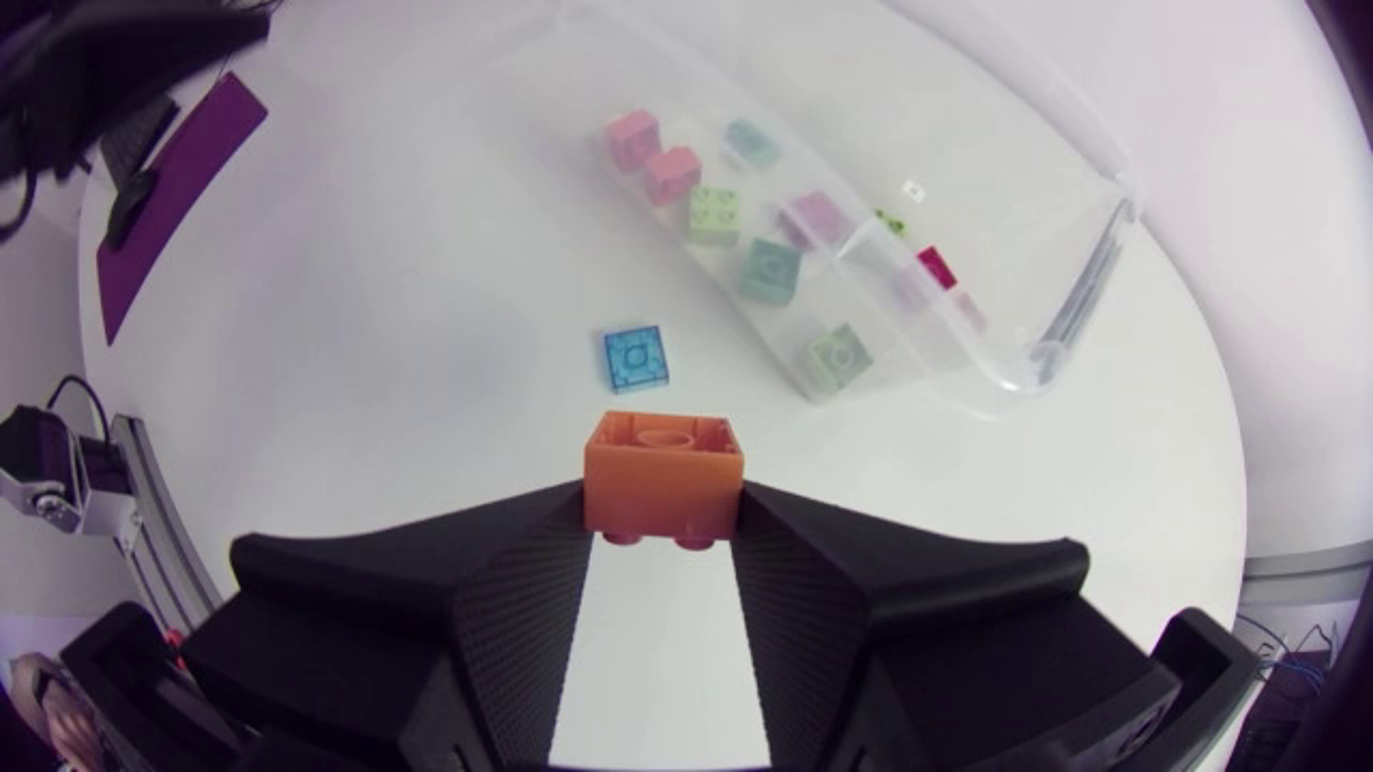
> check: width of the orange brick at pixel x=663, y=464 < 2 inches?
yep
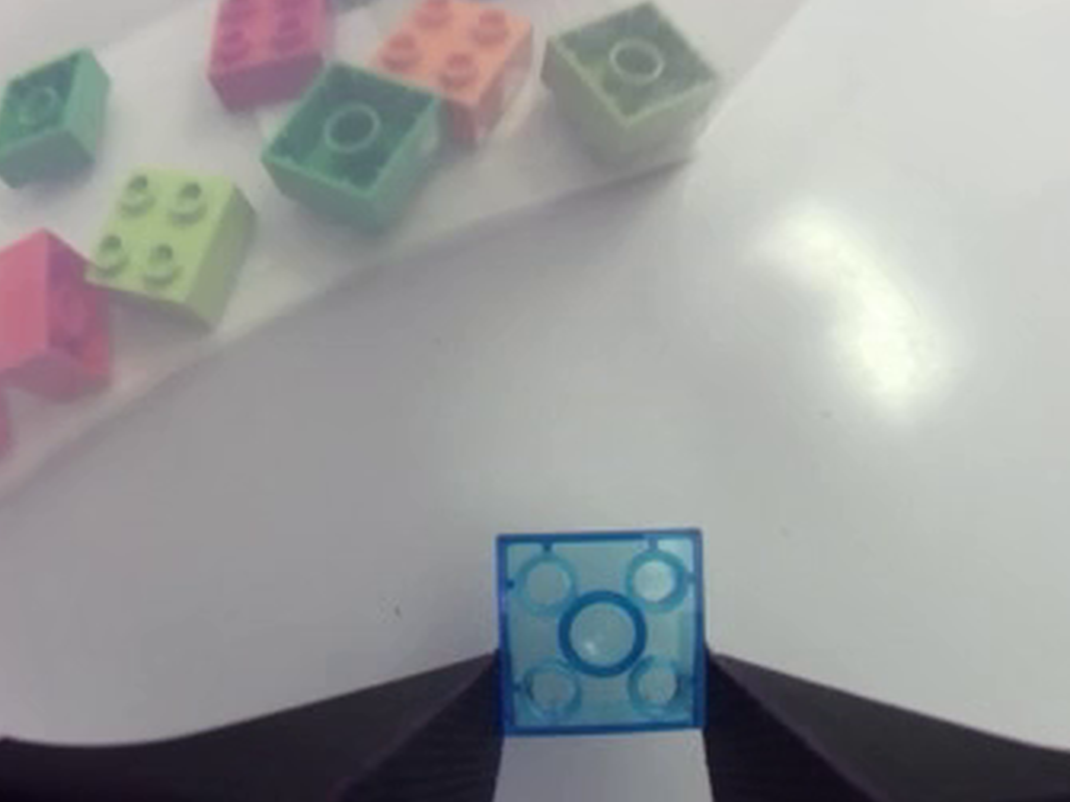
> check: width of the blue brick at pixel x=605, y=634 < 2 inches?
yep
